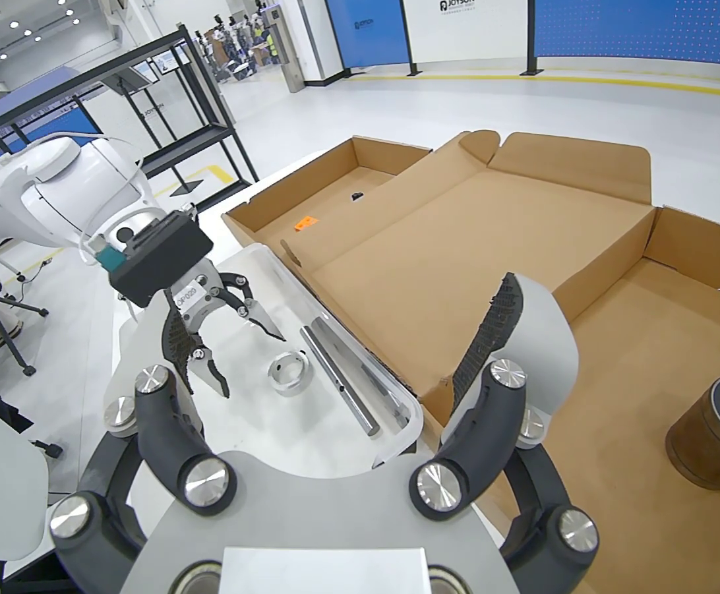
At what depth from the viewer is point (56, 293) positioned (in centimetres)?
213.7

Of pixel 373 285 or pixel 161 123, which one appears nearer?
pixel 373 285

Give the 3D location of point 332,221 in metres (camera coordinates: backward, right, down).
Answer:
(-0.429, -0.042, -0.100)

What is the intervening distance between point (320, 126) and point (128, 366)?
10.848 ft

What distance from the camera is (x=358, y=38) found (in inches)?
138.75

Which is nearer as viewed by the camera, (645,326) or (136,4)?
(645,326)

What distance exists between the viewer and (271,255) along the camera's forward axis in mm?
386

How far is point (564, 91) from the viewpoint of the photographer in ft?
6.813

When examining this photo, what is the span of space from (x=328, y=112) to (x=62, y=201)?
3417mm

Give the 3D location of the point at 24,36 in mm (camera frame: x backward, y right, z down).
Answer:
(-3441, -4666, -3615)

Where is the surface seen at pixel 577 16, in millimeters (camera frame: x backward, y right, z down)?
(-2017, 1550, -1971)

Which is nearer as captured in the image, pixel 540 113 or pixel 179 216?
pixel 179 216

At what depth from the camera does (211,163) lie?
2.864 meters

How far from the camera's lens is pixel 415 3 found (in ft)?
9.134

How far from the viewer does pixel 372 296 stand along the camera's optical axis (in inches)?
13.45

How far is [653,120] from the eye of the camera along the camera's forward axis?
1.595 metres

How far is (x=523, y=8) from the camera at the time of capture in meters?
2.231

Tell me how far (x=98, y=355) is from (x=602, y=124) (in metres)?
2.970

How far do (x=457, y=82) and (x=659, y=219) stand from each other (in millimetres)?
3083

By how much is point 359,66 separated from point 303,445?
4.651 m

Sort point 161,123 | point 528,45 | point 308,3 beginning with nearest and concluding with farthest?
point 528,45
point 161,123
point 308,3

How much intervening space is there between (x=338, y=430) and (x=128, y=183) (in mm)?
317

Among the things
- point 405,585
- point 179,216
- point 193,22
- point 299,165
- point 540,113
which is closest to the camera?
point 405,585
